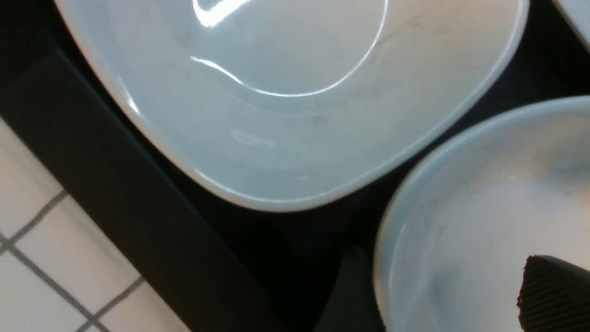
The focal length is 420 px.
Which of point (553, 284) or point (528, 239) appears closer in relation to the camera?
point (553, 284)

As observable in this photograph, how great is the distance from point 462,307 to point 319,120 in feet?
0.302

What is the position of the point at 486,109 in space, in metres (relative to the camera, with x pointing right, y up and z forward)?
(0.069, 0.023, 0.152)

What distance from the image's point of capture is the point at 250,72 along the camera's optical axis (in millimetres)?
137

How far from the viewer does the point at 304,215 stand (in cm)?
15.0

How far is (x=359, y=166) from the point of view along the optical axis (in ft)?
0.426

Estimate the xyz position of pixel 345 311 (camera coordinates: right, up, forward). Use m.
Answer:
(0.010, -0.029, 0.086)

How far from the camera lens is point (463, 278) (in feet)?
0.522

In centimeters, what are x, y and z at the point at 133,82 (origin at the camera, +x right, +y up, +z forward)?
(-4.5, 2.5, 11.7)

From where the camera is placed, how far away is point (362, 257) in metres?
0.109

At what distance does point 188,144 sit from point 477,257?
115mm

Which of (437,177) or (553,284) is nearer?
(553,284)

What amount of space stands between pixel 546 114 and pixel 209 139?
10.9 cm

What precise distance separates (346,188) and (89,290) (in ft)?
0.312

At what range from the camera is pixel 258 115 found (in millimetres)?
136

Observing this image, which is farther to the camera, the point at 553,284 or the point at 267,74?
the point at 267,74

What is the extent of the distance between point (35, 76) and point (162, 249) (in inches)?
2.42

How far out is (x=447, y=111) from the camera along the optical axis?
13.3 centimetres

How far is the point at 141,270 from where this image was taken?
0.419 feet

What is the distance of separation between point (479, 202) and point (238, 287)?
0.093m

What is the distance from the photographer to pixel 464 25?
133mm
